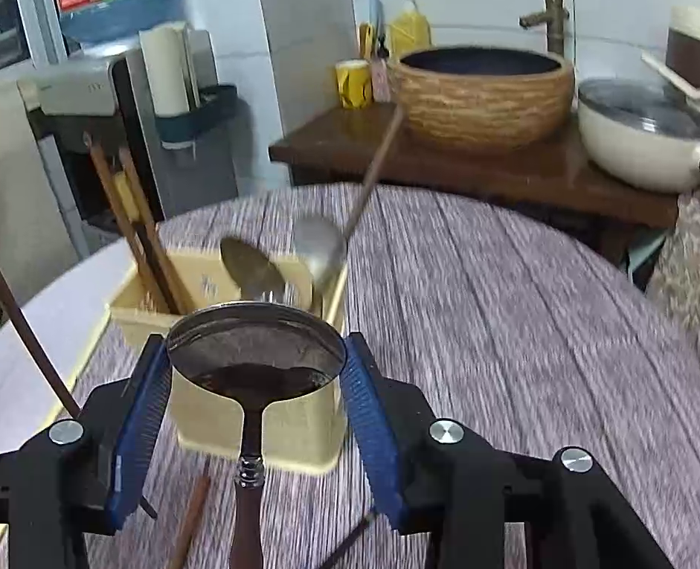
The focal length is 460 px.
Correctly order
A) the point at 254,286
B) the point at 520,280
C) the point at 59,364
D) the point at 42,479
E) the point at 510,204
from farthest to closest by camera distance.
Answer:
the point at 510,204
the point at 520,280
the point at 59,364
the point at 254,286
the point at 42,479

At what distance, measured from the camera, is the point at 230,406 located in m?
0.29

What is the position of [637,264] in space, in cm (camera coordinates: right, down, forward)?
(51.5, -1.7, 69.7)

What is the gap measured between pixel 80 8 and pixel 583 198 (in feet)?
3.23

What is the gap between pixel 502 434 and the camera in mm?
348

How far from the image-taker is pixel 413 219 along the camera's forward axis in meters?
0.61

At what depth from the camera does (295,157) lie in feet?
2.91

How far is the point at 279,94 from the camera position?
0.90m

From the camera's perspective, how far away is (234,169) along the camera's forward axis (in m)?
1.07

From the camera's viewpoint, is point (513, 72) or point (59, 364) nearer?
point (59, 364)

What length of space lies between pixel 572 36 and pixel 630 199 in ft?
1.69

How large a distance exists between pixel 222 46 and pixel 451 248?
0.69 m

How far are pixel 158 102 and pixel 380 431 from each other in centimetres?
83.8

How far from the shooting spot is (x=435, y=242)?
0.57 metres

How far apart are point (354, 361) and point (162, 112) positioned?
0.81m

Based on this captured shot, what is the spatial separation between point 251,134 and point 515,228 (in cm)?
65.8

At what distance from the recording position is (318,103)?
1029 mm

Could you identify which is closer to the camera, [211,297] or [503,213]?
[211,297]

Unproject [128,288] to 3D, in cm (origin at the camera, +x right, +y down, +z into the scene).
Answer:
(-14.5, 0.5, 27.7)

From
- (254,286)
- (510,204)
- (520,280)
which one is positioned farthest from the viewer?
(510,204)

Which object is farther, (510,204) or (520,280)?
(510,204)

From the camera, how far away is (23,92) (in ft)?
2.61

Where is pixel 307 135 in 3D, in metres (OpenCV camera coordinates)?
(-0.084, -0.312, 0.928)
